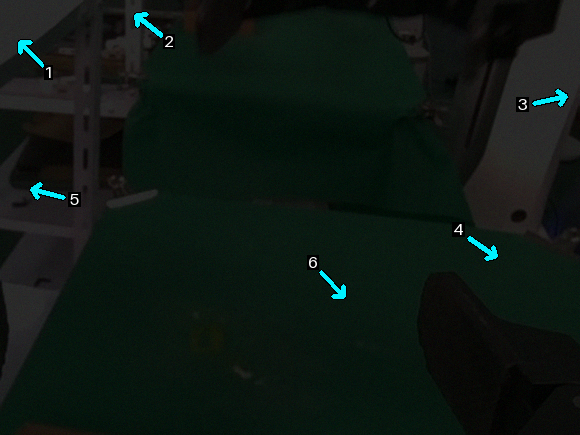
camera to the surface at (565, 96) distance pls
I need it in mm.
I'd say 1934 mm.
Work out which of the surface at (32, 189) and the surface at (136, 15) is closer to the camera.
The surface at (136, 15) is nearer the lens.
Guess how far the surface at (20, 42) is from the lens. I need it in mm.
500 mm.
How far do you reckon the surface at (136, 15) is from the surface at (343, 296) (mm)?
About 859 mm.
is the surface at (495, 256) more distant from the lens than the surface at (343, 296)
yes
